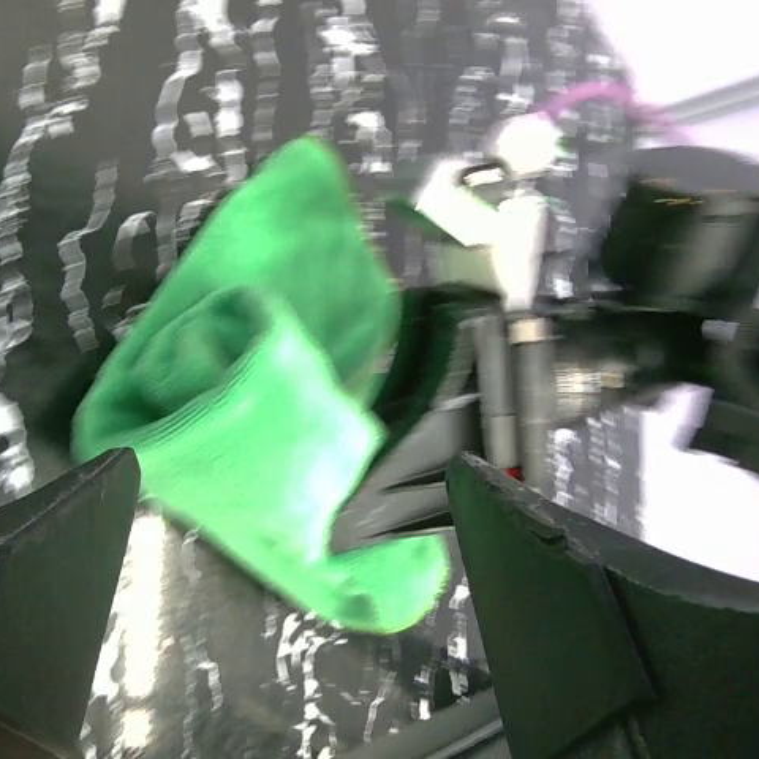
<question>Does the ray from the fingers go within 20 millimetres of the green cloth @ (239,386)?</question>
<answer>No</answer>
<question>What distance separates the green cloth from the camera? Tell me briefly.</question>
<answer>Depth: 207 millimetres.</answer>
